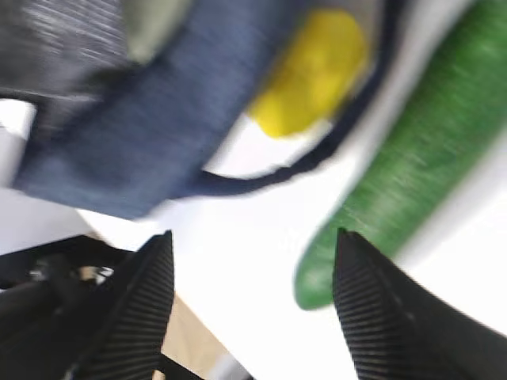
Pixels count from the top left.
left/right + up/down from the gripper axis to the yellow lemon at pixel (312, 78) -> Go 2.9 cm to the right and 4.1 cm up.
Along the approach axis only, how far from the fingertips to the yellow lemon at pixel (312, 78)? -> 7.4 cm ahead.
